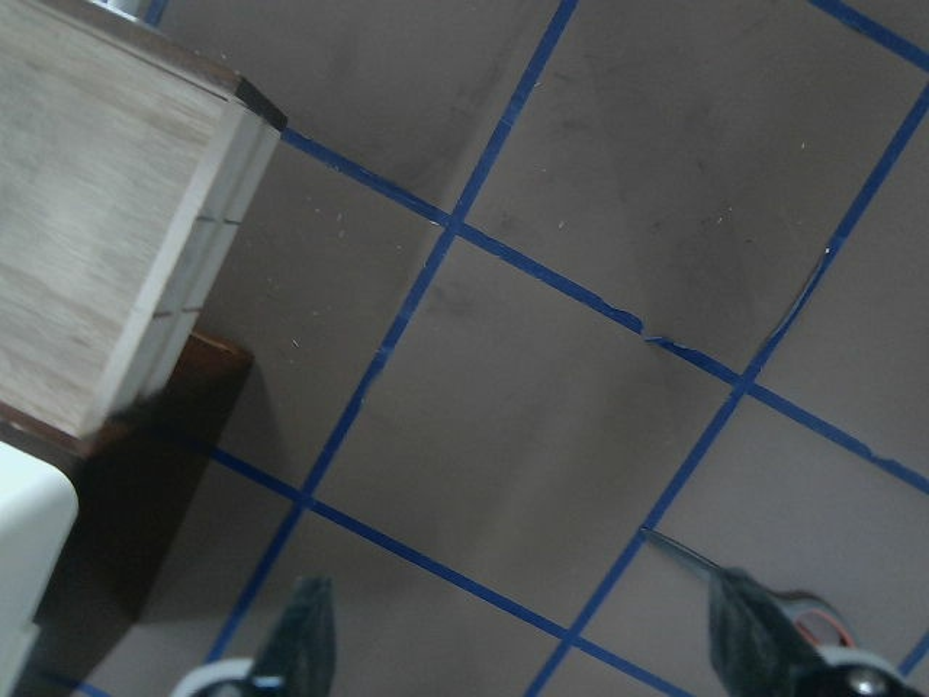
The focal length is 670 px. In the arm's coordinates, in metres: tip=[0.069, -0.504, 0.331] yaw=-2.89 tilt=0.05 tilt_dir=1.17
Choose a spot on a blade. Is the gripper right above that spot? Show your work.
Blade: pixel (698, 565)
Where the gripper would land: (500, 366)
Offset right in the picture ≈ 0.149 m
Offset up in the picture ≈ -0.157 m
Picture right, in the arm's axes = (cos(yaw), sin(yaw)) = (cos(-2.89), sin(-2.89)) = (-0.969, -0.249)
Picture up, in the arm's axes = (-sin(yaw), cos(yaw)) = (0.249, -0.969)
Move = offset right × picture right + offset up × picture up = 0.149 × (-0.969, -0.249) + (-0.157) × (0.249, -0.969) = (-0.183, 0.115) m
Target = tip + move = (0.069, -0.504) + (-0.183, 0.115) = (-0.114, -0.389) m
Distance to move = √((-0.183)² + 0.115²) = 0.216 m
Lined up (within 0.02 m)? 0.216 ≥ 0.02, so no
